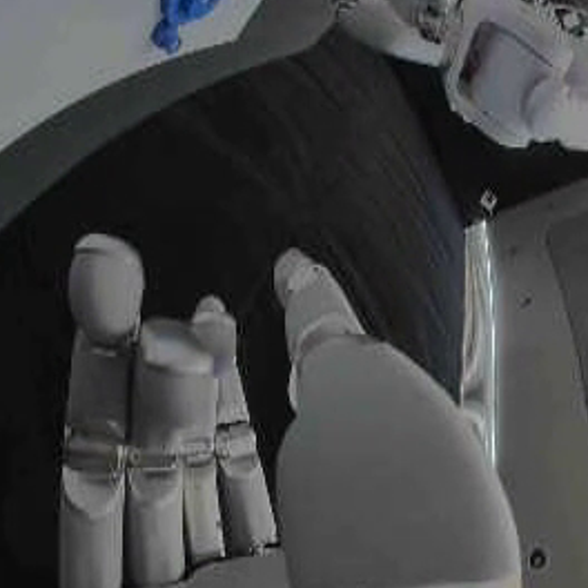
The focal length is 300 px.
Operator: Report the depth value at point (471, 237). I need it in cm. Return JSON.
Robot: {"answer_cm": 246}
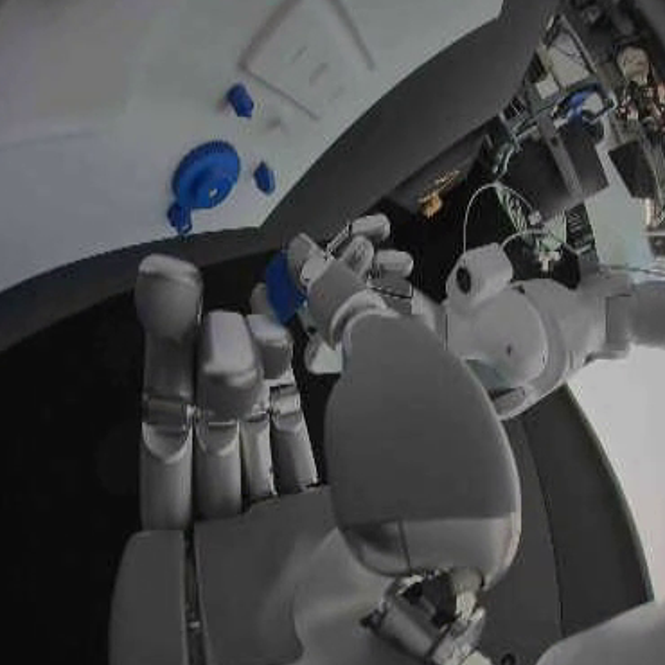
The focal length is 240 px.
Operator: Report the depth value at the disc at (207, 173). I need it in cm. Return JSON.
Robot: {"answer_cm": 16}
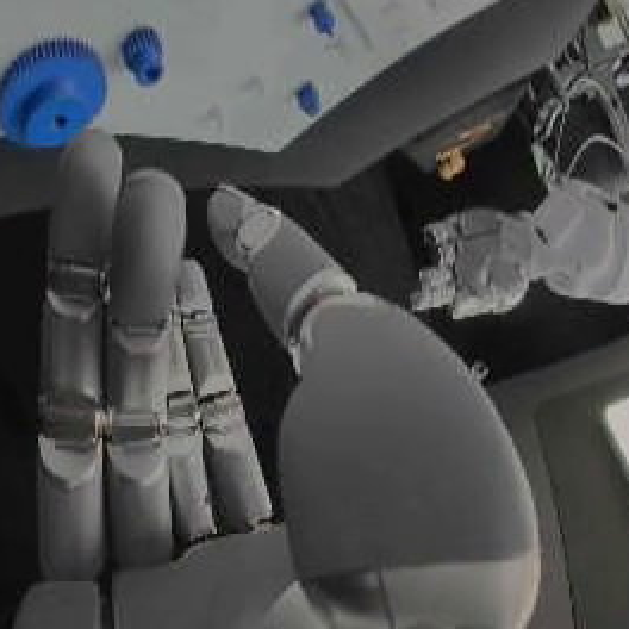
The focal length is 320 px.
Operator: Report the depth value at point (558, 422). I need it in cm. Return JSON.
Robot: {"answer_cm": 185}
